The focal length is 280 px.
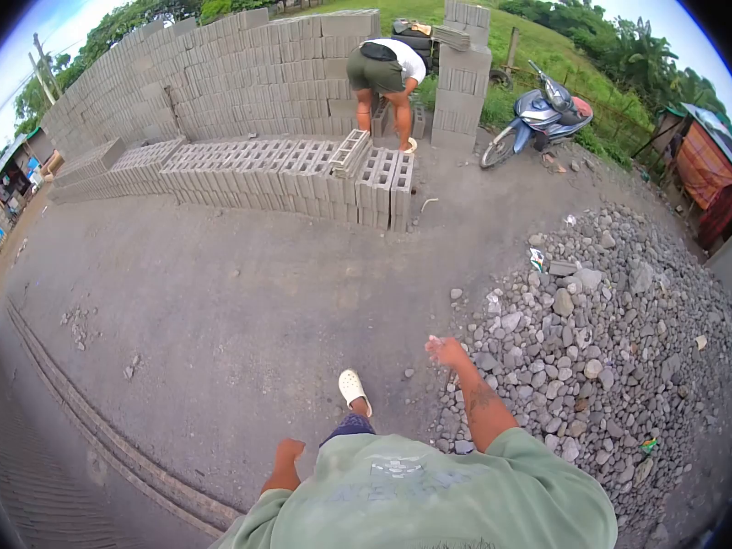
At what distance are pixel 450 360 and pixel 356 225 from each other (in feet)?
4.548

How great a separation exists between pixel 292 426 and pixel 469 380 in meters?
1.086

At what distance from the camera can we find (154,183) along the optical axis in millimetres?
2112

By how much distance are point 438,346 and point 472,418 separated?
0.707ft

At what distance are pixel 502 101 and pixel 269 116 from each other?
2.762 metres

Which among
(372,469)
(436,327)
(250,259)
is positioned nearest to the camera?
(372,469)

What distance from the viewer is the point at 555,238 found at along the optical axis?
1812 millimetres

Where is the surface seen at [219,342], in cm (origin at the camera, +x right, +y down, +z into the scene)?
(-87.8, 39.9, 148.6)

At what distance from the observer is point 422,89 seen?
9.989ft

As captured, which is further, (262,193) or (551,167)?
(551,167)

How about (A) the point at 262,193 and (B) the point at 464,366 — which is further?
(A) the point at 262,193

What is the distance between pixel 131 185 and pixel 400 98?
9.460 feet

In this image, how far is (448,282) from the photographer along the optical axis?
5.363 ft

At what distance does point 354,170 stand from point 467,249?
884 mm

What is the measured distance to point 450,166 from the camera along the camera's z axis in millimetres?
2203

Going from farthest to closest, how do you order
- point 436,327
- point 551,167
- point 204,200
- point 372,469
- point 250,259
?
point 551,167 > point 204,200 > point 250,259 > point 436,327 > point 372,469

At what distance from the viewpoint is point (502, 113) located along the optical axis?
2.542 meters

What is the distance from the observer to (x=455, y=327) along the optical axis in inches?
58.96

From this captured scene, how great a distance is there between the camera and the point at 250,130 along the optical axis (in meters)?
2.607

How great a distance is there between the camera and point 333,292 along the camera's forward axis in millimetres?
1656

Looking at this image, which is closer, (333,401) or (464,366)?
(464,366)

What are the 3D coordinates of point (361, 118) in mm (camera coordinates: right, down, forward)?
(-28, -1254, 2004)

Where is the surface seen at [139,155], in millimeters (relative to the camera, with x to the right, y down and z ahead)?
(-2312, -1275, 1997)
